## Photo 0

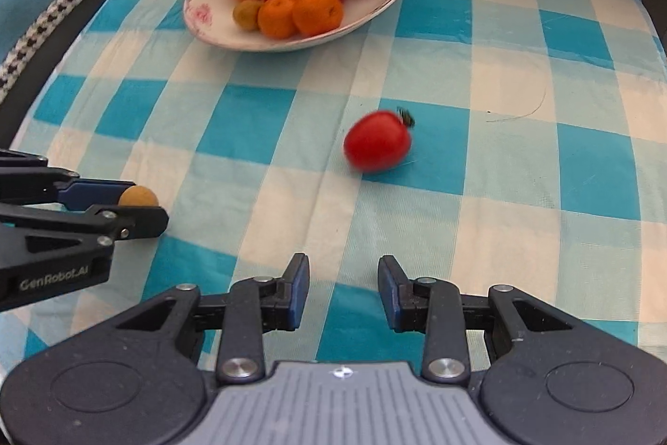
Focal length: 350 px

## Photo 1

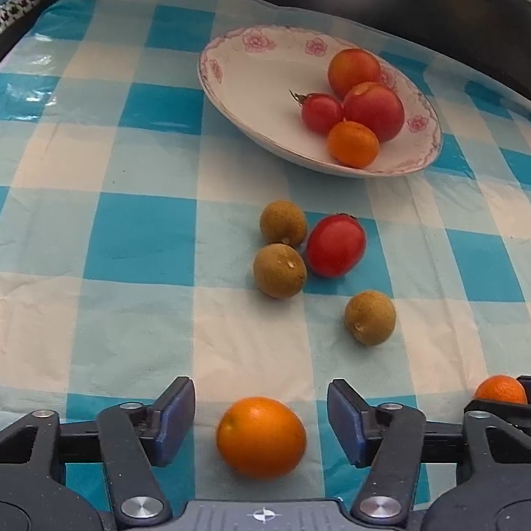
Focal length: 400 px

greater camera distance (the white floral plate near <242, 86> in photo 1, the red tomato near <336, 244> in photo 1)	The white floral plate.
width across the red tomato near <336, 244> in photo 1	1.2 inches.
